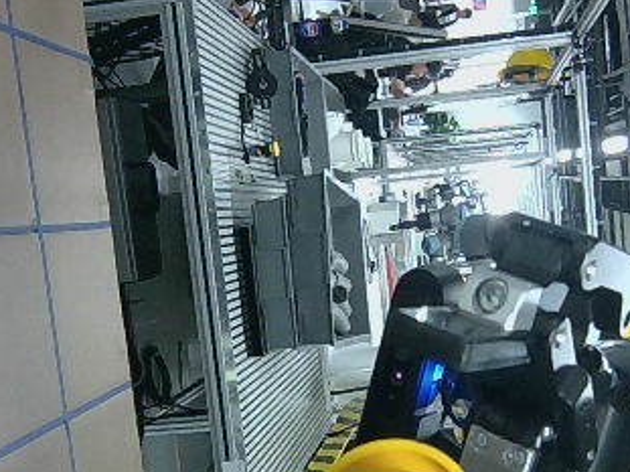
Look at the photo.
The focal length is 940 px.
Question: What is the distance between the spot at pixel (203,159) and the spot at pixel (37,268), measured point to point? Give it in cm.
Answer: ~96.8 cm

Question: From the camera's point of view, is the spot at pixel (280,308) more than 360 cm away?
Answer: no

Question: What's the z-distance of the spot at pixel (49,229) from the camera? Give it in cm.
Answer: ~120.6 cm

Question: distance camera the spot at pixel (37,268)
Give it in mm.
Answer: ~1160 mm

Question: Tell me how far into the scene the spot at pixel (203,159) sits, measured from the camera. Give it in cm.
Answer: ~210.1 cm

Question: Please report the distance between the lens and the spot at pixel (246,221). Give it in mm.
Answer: ~2337 mm

